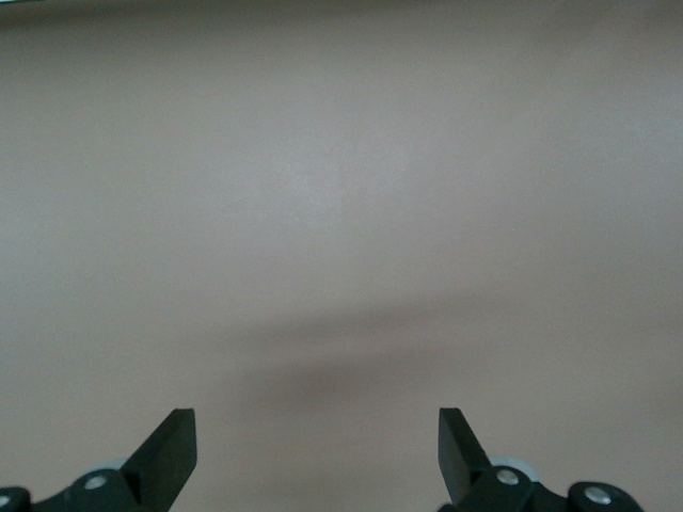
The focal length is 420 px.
does the camera sit more than 1.3 m from the spot at (95, 191) no
Looking at this photo, what's the depth of the spot at (571, 223)? [m] Roughly is fine. 0.58 m
Give me the depth of the spot at (170, 431). [m] Roughly is fine. 0.13 m
